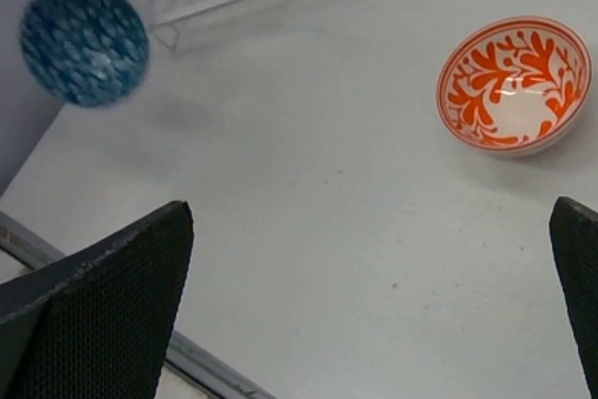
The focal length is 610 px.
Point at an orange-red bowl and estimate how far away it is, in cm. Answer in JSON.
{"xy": [512, 88], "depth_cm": 47.9}
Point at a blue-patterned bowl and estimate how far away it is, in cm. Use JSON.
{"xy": [83, 39], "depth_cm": 60.4}
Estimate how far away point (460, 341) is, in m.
0.417
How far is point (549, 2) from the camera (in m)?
0.526
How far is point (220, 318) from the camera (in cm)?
52.2
